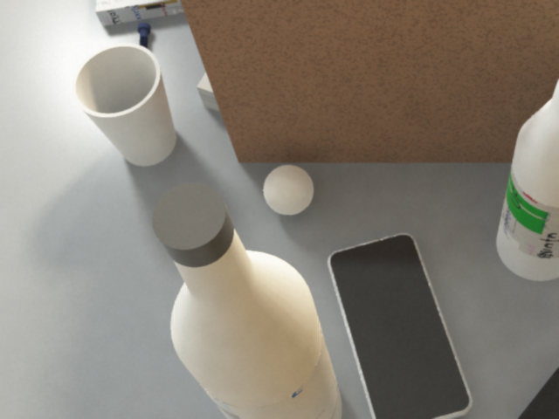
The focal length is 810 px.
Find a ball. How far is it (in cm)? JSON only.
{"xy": [288, 189], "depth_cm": 62.6}
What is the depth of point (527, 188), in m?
0.505
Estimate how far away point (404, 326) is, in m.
0.592
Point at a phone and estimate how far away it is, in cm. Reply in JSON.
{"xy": [398, 331], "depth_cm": 59.1}
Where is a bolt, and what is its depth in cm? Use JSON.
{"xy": [143, 33], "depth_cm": 76.0}
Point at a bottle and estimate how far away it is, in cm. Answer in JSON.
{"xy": [243, 316], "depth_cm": 37.4}
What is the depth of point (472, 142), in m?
0.631
